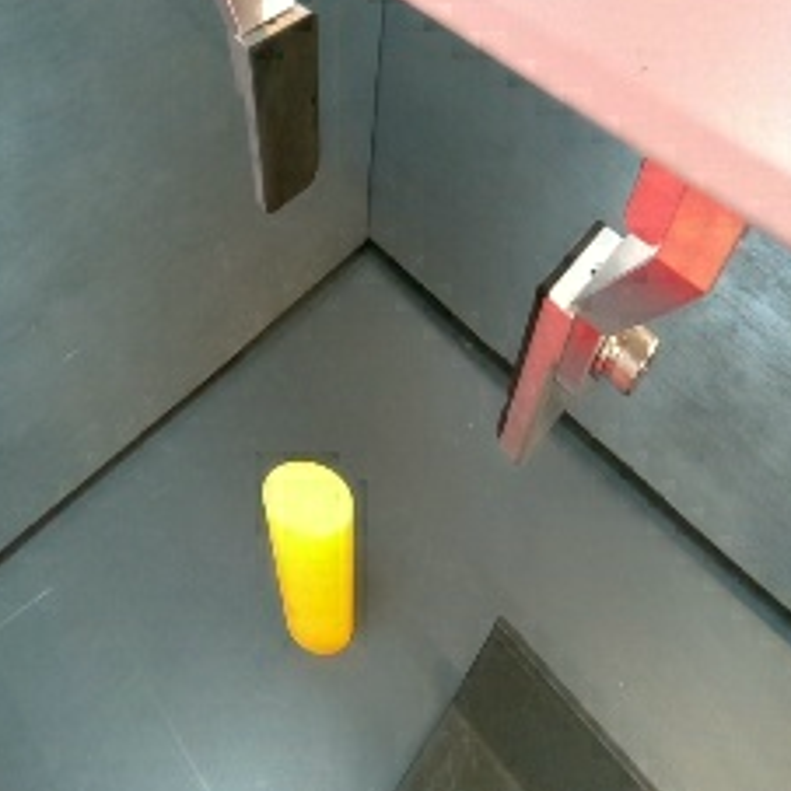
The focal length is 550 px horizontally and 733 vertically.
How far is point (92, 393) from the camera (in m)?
0.315
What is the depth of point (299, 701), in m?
0.267
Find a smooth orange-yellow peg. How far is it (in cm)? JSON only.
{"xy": [309, 509], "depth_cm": 20.3}
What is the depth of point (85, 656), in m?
0.276
